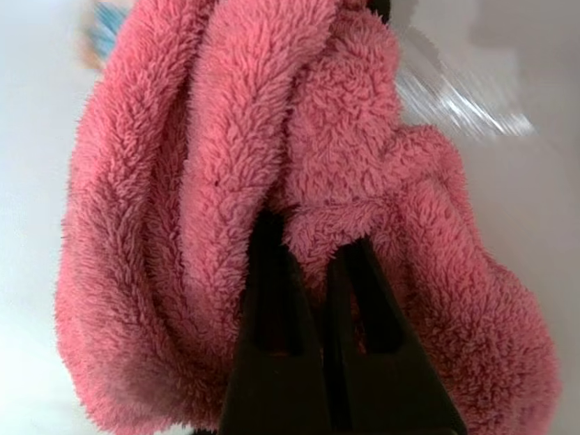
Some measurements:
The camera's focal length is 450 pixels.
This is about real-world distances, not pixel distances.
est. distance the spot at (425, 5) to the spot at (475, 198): 1.9 inches
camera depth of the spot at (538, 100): 4.3 inches
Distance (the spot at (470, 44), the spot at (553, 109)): 1.0 inches
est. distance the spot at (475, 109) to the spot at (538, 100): 0.6 inches
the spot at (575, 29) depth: 4.1 inches
